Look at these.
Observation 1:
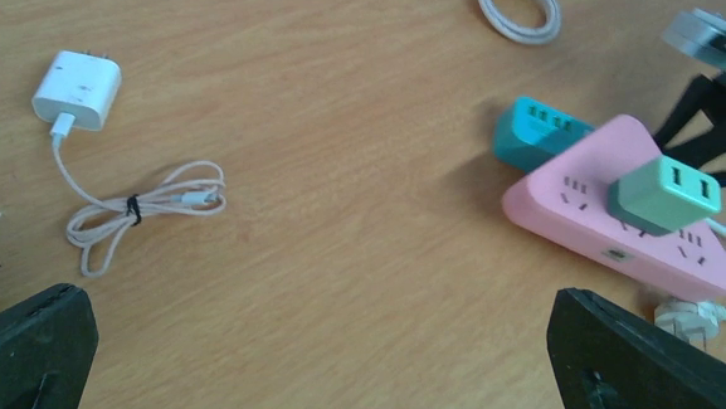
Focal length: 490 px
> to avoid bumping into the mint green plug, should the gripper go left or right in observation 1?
left
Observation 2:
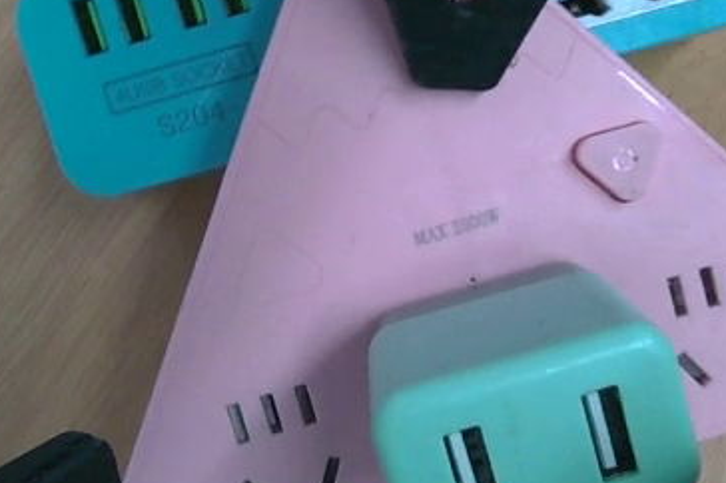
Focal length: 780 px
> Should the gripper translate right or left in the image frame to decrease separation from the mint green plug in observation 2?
right
